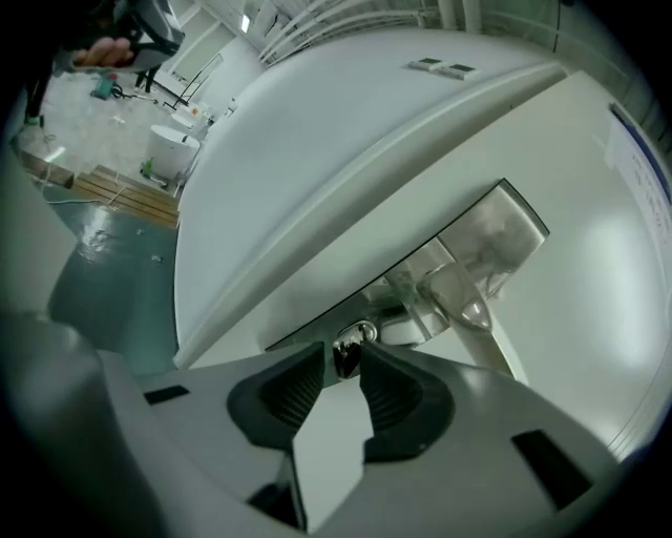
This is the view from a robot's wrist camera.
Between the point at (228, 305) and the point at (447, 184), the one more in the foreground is the point at (447, 184).
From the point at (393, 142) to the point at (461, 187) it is 5.8 inches.
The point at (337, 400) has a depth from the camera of 5.4 inches.
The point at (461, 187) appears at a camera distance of 4.8 inches.
